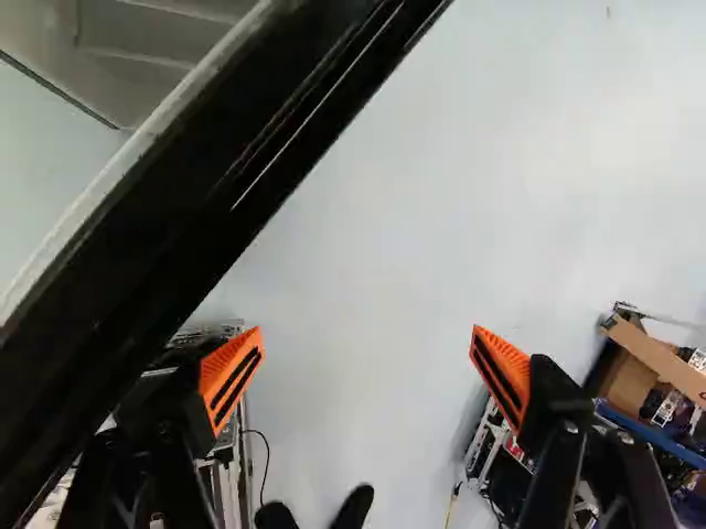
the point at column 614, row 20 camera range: 123 cm
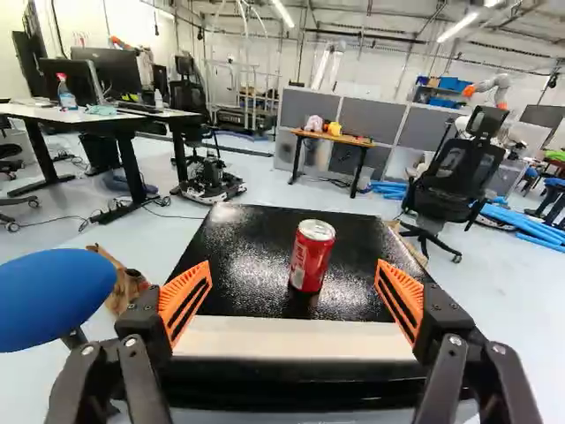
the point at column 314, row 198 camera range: 263 cm
